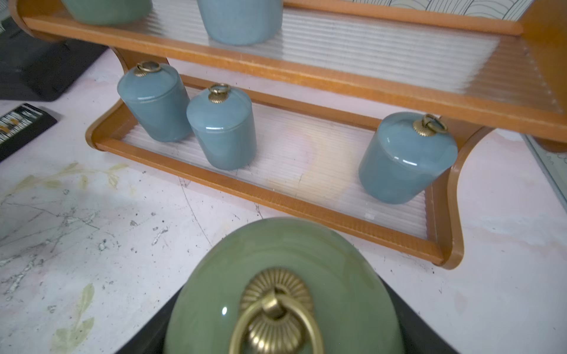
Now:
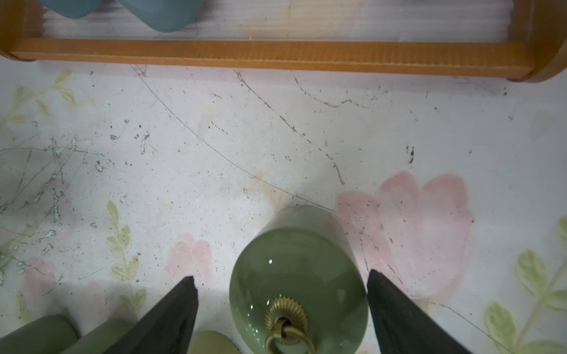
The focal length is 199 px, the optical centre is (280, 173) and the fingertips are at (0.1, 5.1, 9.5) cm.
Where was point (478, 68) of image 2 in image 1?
[412, 251]
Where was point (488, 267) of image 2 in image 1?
out of view
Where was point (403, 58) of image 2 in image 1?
[368, 231]
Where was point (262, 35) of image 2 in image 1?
[280, 189]
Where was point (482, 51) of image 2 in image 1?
[413, 241]
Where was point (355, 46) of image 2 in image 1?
[339, 215]
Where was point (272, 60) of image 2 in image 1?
[286, 207]
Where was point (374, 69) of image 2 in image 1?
[350, 232]
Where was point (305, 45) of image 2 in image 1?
[308, 205]
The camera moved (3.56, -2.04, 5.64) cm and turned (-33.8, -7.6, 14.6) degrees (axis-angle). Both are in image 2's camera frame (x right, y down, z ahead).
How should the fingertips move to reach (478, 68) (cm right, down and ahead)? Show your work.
Same point in image 1: (412, 251)
Lens distortion: small
Without the rotation = (412, 251) rotated by (33.8, 7.6, -14.6) degrees = (455, 89)
Parallax in x = 455 - 478 = -23 px
Pixels from centre = 455 - 280 = 175 px
Depth = (focal length × move right - pixels from centre × move ahead) / parallax = (199 × 3.56 - 175 × 5.64) / (-23) = (708.44 - 987) / (-23) = -278.56 / (-23) = 12.1 cm
Right of the camera ≈ 12.1 cm
Down from the camera ≈ -5.9 cm
From the fingertips = (right, down, depth) - fingertips = (12.1, -5.9, 12.1) - (0.1, 5.1, 9.5) = (12.0, -11.0, 2.6) cm
Between the fingers? no
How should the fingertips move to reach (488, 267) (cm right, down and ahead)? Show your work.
Same point in image 1: out of view, so can't triangulate
Estimated depth ≈ 15.3 cm
Right of the camera ≈ 16.0 cm
Down from the camera ≈ 6.8 cm
From the fingertips = (right, down, depth) - fingertips = (16.0, 6.8, 15.3) - (0.1, 5.1, 9.5) = (15.9, 1.7, 5.8) cm
Between the fingers? no
